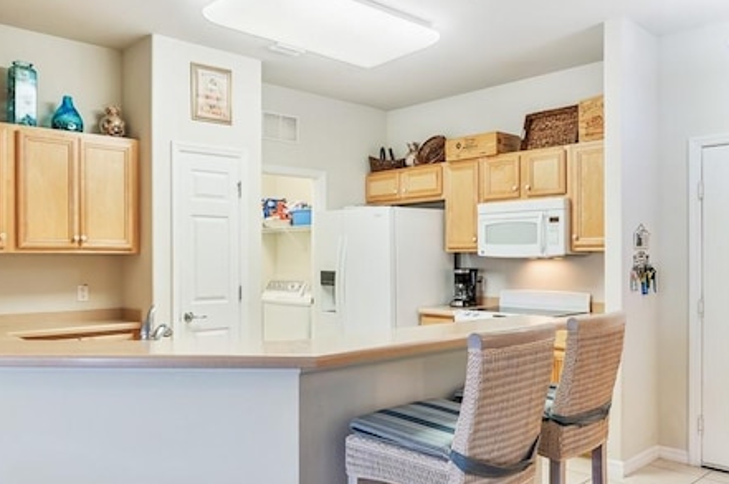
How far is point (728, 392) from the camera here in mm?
3708

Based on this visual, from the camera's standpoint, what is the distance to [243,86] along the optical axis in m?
4.36

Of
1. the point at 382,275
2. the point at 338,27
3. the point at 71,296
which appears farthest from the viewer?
the point at 382,275

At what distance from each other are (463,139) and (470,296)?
1.32 meters

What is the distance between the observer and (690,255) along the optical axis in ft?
12.6

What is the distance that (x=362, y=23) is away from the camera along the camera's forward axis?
10.9 ft

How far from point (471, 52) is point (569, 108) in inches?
34.5

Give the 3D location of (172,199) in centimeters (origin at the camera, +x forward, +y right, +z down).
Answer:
(397, -126, -28)

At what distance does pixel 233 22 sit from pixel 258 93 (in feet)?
3.82

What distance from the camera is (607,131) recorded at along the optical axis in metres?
3.72

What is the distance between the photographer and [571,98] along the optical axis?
4692mm

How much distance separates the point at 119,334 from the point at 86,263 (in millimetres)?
583

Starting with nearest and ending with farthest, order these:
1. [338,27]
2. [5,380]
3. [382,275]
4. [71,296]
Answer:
1. [5,380]
2. [338,27]
3. [71,296]
4. [382,275]

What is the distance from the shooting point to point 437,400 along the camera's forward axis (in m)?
2.25

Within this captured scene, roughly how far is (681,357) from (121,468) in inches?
137

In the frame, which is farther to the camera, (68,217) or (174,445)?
(68,217)

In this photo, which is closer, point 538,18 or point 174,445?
point 174,445

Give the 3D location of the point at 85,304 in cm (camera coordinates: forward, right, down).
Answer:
(405, -189, 43)

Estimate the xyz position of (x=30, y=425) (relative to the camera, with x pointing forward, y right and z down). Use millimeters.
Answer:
(1799, -1006, 554)

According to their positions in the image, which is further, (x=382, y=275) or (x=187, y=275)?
(x=382, y=275)

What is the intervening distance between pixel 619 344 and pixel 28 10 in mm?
3589

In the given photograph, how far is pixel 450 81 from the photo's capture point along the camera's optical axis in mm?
5006

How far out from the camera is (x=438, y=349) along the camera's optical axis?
7.10 ft
